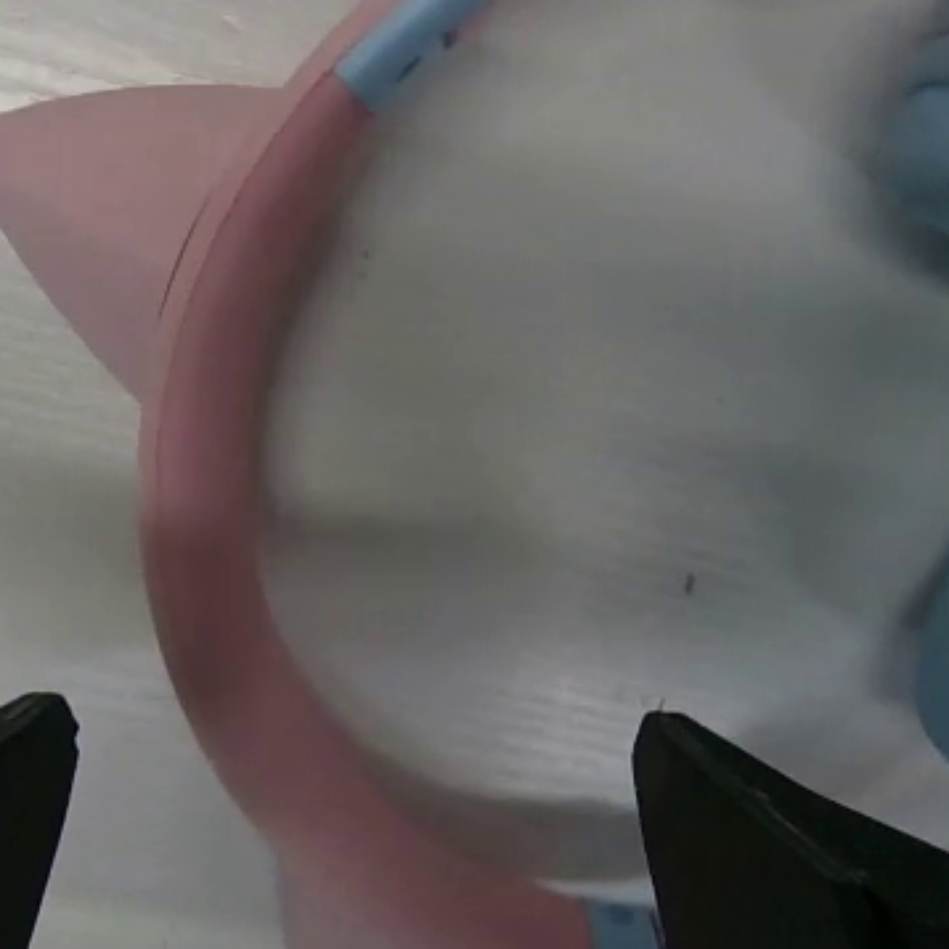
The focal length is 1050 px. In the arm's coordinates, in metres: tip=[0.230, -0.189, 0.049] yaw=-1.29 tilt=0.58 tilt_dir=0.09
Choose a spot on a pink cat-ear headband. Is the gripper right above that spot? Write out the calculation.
Pink cat-ear headband: at (163, 208)
Going straight down, the gripper lands at: (331, 633)
Gap right in the picture ≈ -0.025 m
Gap up in the picture ≈ 0.071 m
Picture right, in the arm's axes = (cos(yaw), sin(yaw)) = (cos(-1.29), sin(-1.29)) = (0.277, -0.961)
Picture up, in the arm's axes = (-sin(yaw), cos(yaw)) = (0.961, 0.277)
Move = gap right × picture right + gap up × picture up = -0.025 × (0.277, -0.961) + 0.071 × (0.961, 0.277) = (0.061, 0.044) m
Target = tip + move = (0.230, -0.189) + (0.061, 0.044) = (0.291, -0.145) m
Distance to move = √(0.061² + 0.044²) = 0.075 m
Lined up (within 0.02 m)? 0.075 ≥ 0.02, so no
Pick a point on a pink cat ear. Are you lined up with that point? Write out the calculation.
Pink cat ear: at (91, 181)
Going straight down, the gripper lands at: (331, 633)
Gap right in the picture ≈ -0.036 m
Gap up in the picture ≈ 0.075 m
Picture right, in the arm's axes = (cos(yaw), sin(yaw)) = (cos(-1.29), sin(-1.29)) = (0.277, -0.961)
Picture up, in the arm's axes = (-sin(yaw), cos(yaw)) = (0.961, 0.277)
Move = gap right × picture right + gap up × picture up = -0.036 × (0.277, -0.961) + 0.075 × (0.961, 0.277) = (0.062, 0.055) m
Target = tip + move = (0.230, -0.189) + (0.062, 0.055) = (0.292, -0.134) m
Distance to move = √(0.062² + 0.055²) = 0.083 m
Lined up (within 0.02 m)? 0.083 ≥ 0.02, so no
